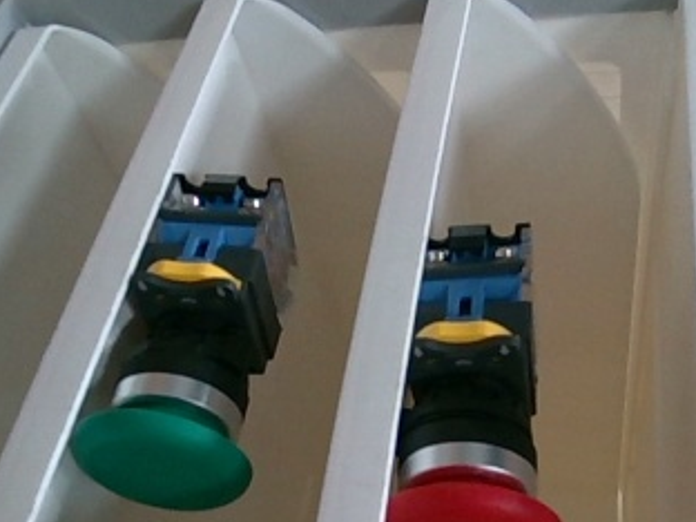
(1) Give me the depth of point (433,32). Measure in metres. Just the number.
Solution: 0.240
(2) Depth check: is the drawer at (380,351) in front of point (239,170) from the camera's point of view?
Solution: yes
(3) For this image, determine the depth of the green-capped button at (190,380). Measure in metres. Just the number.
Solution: 0.181
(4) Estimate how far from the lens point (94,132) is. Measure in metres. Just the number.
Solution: 0.285
